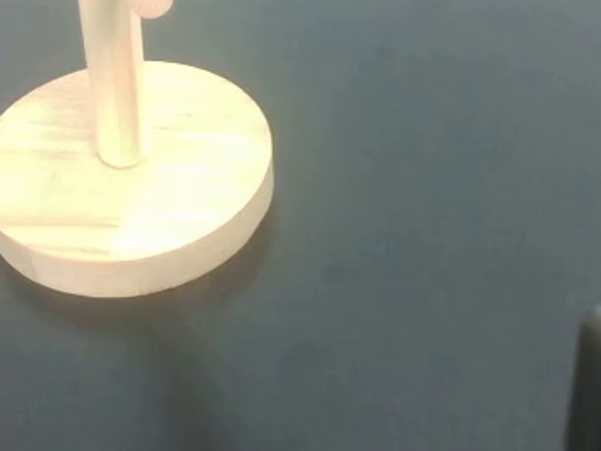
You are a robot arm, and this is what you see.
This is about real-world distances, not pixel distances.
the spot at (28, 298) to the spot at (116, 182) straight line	5.5 cm
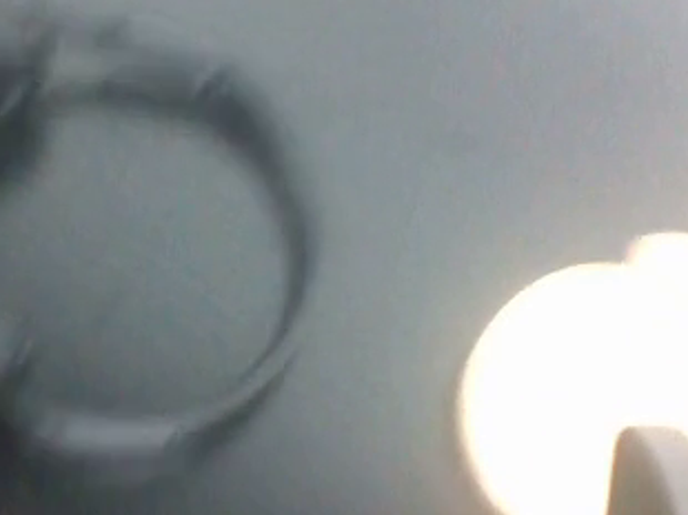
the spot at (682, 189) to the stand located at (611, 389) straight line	11.9 cm
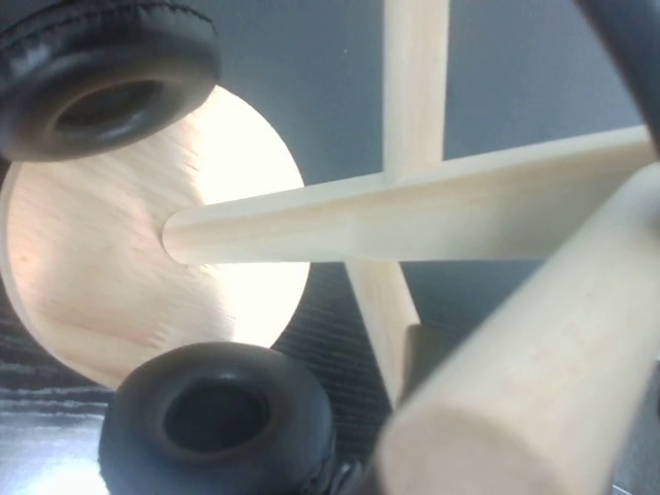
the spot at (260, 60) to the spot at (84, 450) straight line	17.8 cm
